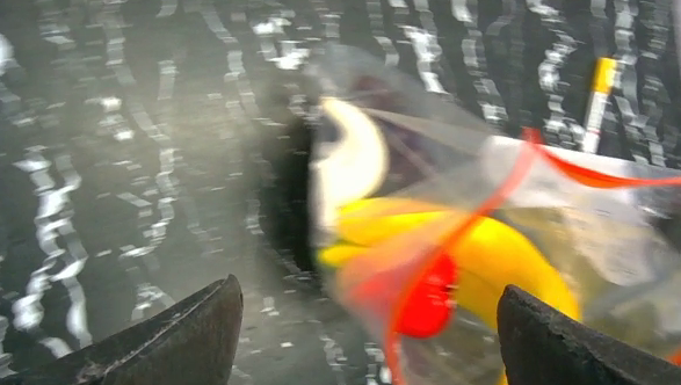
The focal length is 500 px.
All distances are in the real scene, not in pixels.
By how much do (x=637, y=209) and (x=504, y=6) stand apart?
1.185 ft

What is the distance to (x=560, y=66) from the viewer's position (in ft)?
1.741

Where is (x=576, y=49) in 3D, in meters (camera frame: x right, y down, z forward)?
(0.258, -0.156, 0.541)

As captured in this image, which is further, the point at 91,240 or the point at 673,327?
the point at 91,240

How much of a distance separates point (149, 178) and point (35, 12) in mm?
122

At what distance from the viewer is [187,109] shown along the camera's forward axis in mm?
374

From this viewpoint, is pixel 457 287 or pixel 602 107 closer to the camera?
pixel 457 287

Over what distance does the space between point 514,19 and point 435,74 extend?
0.385 ft

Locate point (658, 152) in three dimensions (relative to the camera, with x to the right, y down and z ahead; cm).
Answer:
(39.6, -5.0, 60.0)

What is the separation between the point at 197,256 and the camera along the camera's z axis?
1.227 ft

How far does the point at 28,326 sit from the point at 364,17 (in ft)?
1.115

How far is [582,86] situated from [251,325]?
0.433 metres

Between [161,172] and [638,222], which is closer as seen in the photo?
[638,222]

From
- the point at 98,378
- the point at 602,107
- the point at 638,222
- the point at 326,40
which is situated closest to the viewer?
the point at 98,378

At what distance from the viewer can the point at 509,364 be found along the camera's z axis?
12.9 cm

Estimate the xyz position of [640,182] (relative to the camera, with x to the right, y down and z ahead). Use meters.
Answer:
(0.121, -0.004, 0.194)

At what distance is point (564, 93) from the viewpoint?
532 mm

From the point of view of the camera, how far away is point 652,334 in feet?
0.711

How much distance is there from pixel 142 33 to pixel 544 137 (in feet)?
1.276

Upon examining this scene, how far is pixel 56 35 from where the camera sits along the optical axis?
1.125 feet

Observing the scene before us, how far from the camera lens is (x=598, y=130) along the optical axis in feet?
1.815

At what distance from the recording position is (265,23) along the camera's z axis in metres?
0.400

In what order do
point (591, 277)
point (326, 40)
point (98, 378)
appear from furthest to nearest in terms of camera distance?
point (326, 40), point (591, 277), point (98, 378)
